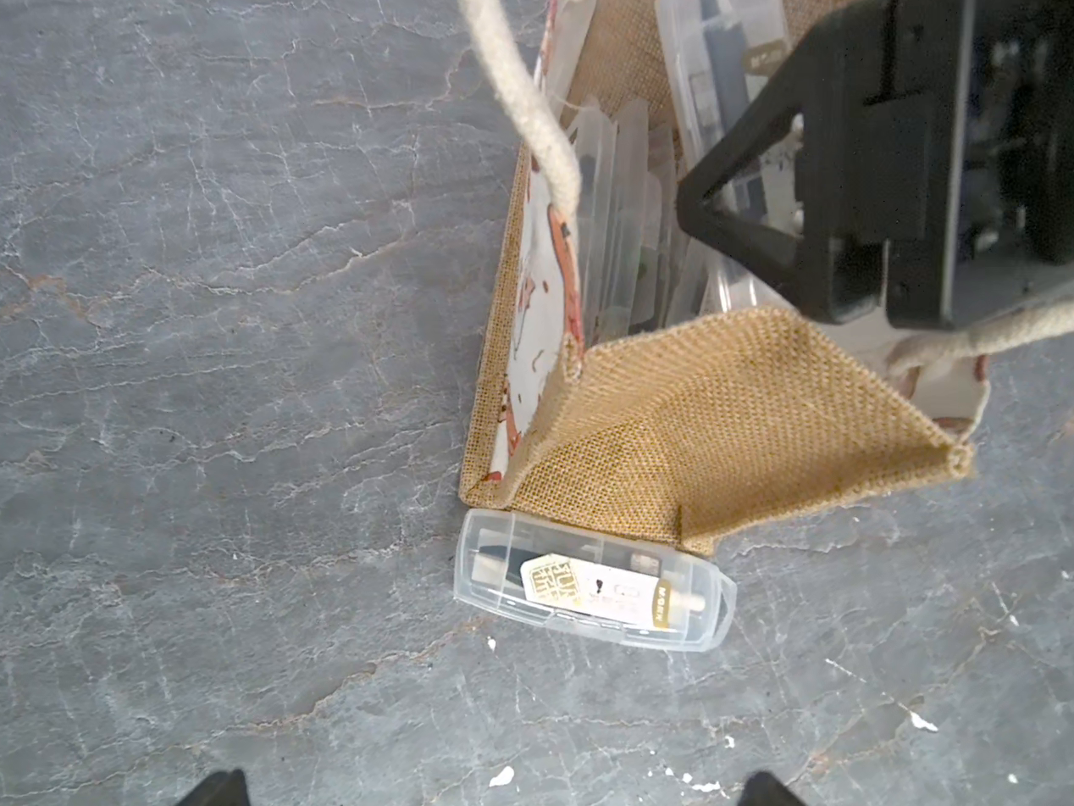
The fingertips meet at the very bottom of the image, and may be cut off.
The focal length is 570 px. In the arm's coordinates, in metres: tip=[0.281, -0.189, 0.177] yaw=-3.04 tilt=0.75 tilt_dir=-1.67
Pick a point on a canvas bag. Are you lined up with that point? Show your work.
Canvas bag: pixel (723, 414)
Where the gripper would land if lowered straight down: (424, 693)
Offset right in the image ≈ 0.102 m
Offset up in the image ≈ 0.098 m
Image right, in the arm's axes = (cos(yaw), sin(yaw)) = (cos(-3.04), sin(-3.04)) = (-0.995, -0.101)
Image up, in the arm's axes = (-sin(yaw), cos(yaw)) = (0.101, -0.995)
Move = offset right × image right + offset up × image up = 0.102 × (-0.995, -0.101) + 0.098 × (0.101, -0.995) = (-0.092, -0.108) m
New position = tip + move = (0.281, -0.189) + (-0.092, -0.108) = (0.189, -0.297) m
Length of the move = √((-0.092)² + (-0.108)²) = 0.142 m
Lined up (within 0.02 m)? 0.142 ≥ 0.02, so no
